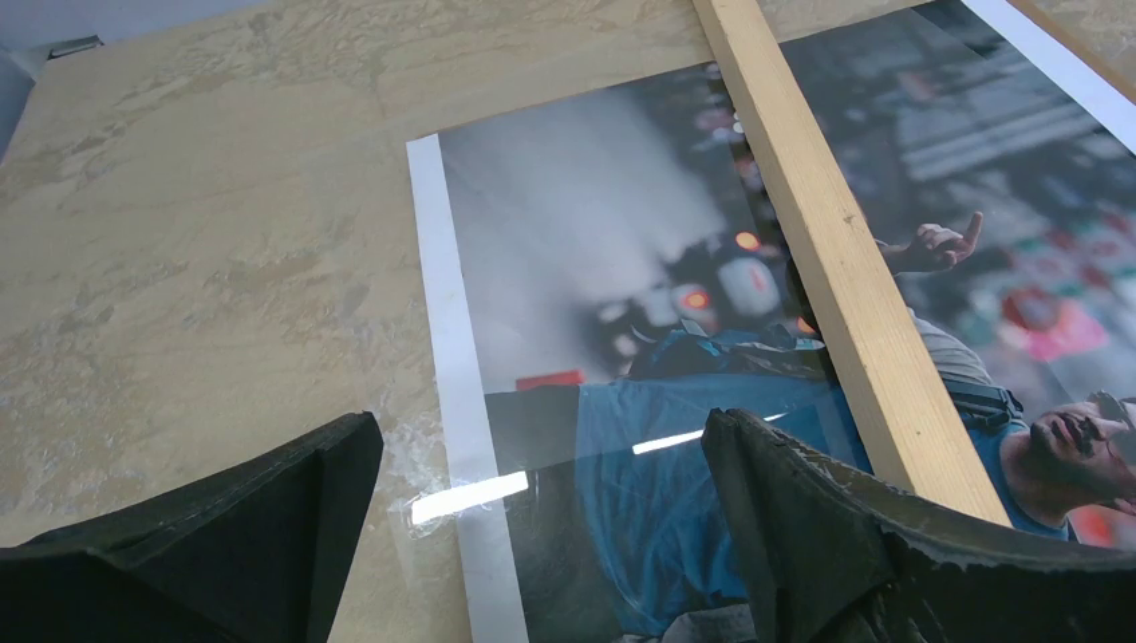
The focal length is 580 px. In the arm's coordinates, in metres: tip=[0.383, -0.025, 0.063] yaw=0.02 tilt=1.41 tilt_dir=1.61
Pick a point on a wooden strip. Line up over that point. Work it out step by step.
Wooden strip: pixel (916, 441)
Going straight down, the gripper lands at: (573, 482)
Offset right in the image ≈ 0.098 m
Offset up in the image ≈ -0.001 m
Image right, in the arm's axes = (cos(yaw), sin(yaw)) = (cos(0.02), sin(0.02)) = (1.000, 0.020)
Image up, in the arm's axes = (-sin(yaw), cos(yaw)) = (-0.020, 1.000)
Move = offset right × image right + offset up × image up = 0.098 × (1.000, 0.020) + (-0.001) × (-0.020, 1.000) = (0.098, 0.001) m
Target = tip + move = (0.383, -0.025) + (0.098, 0.001) = (0.481, -0.024) m
Length of the move = √(0.098² + 0.001²) = 0.098 m
Already lined up (within 0.02 m)? 0.098 ≥ 0.02, so no
